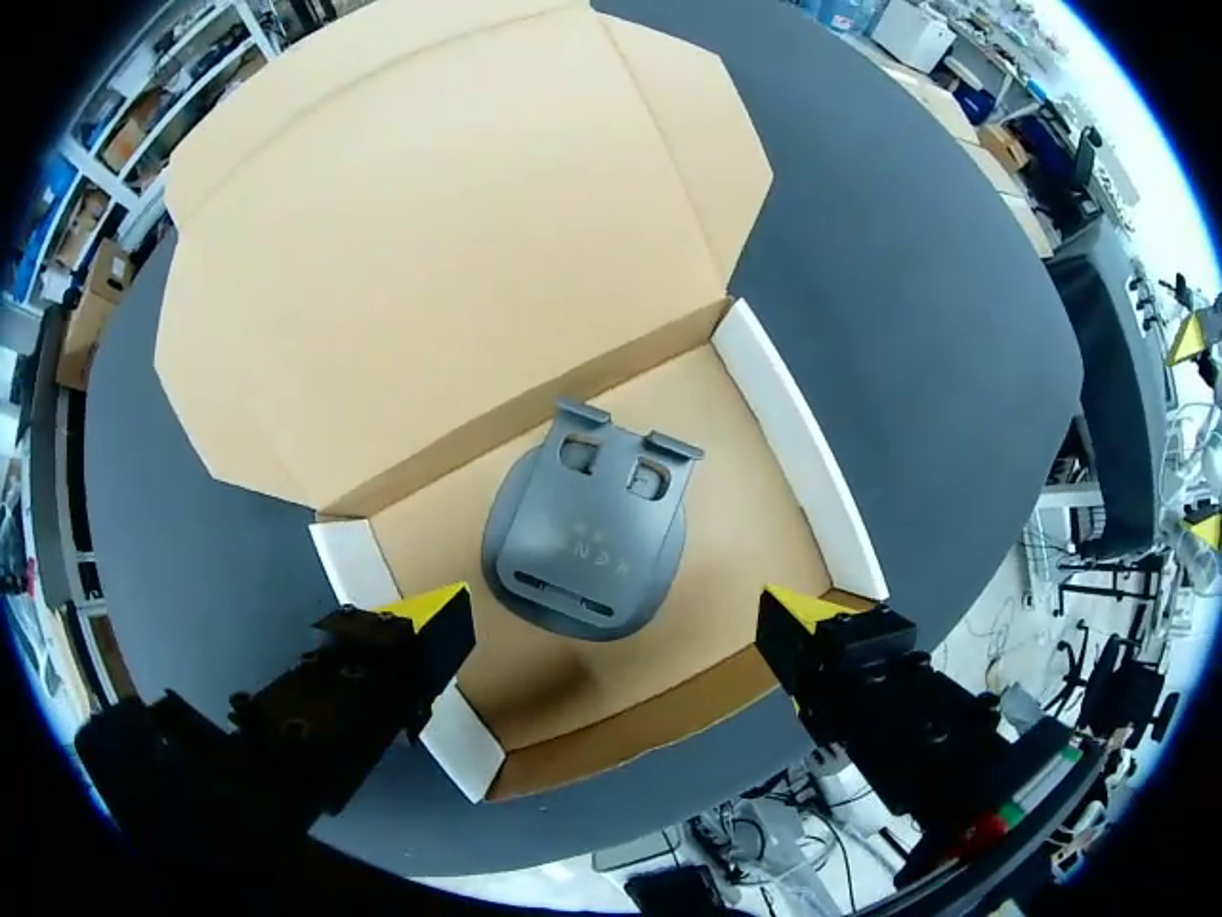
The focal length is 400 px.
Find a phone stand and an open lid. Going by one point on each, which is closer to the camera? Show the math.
Phone stand: at (589, 537), depth ≈ 14.4 cm
Open lid: at (442, 251), depth ≈ 11.0 cm
Comparison: 11.0 < 14.4
Answer: open lid
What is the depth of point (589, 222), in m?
0.12
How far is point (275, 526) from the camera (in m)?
0.16
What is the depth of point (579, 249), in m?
0.12
